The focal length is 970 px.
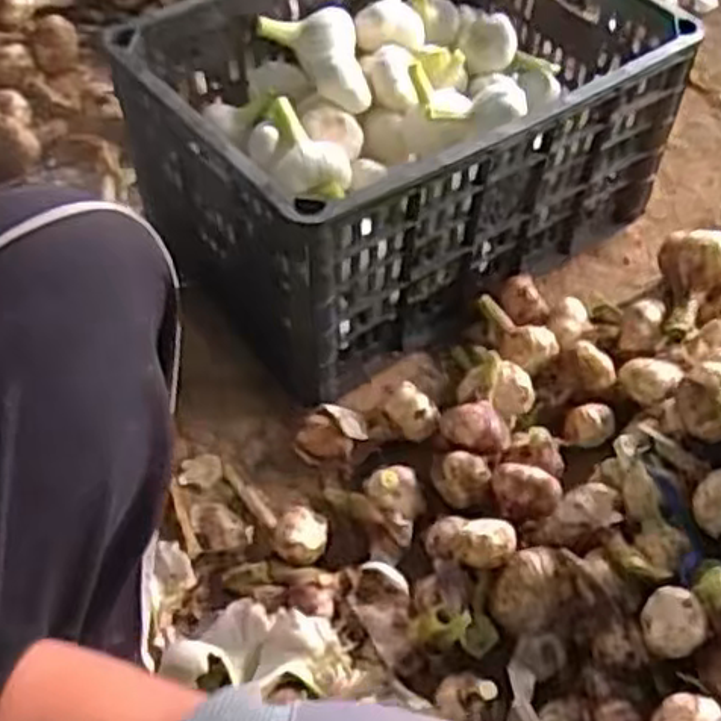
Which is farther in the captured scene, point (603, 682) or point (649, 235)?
point (649, 235)

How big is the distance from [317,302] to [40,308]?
355 mm

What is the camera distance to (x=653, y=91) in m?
0.861

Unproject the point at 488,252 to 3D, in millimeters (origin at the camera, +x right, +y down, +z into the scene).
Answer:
(116, -98, 880)

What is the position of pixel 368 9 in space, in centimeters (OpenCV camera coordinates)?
(0.8, -32.8, 90.6)

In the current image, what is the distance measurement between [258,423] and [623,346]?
0.336 m

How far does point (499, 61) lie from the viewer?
952 mm

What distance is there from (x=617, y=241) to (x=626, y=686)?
48.0cm

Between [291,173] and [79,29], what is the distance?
1.808ft

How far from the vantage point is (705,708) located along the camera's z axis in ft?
1.973

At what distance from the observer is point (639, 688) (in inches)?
26.59

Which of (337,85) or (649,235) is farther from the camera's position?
(649,235)

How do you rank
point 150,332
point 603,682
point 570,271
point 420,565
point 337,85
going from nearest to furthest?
point 150,332
point 603,682
point 420,565
point 337,85
point 570,271

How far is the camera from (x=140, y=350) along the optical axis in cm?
43.2

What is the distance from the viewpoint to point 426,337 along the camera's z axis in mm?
908

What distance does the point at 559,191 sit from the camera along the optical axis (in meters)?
0.888

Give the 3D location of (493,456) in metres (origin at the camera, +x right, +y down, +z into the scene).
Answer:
(0.109, 0.079, 0.793)

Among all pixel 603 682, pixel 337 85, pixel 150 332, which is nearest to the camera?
pixel 150 332

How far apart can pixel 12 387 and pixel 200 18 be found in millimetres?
585

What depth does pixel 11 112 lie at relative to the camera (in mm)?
1048

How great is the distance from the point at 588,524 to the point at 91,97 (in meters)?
0.724

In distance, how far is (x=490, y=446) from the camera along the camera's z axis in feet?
2.573
